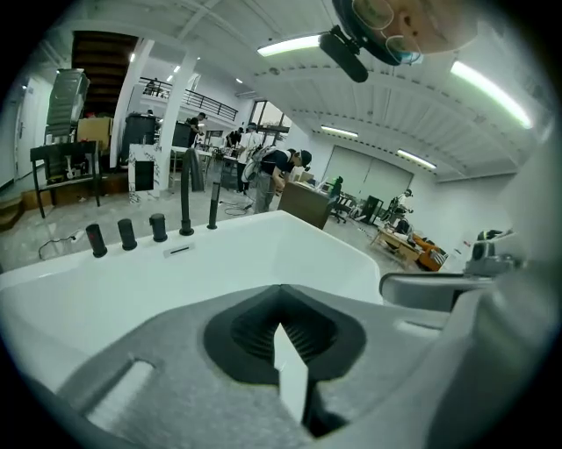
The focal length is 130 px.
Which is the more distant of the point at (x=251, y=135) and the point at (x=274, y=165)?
The point at (x=251, y=135).
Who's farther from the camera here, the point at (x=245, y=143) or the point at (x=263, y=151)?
The point at (x=245, y=143).
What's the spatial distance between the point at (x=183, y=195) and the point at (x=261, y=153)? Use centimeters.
157 centimeters.
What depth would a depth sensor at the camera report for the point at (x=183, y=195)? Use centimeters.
40 centimeters.
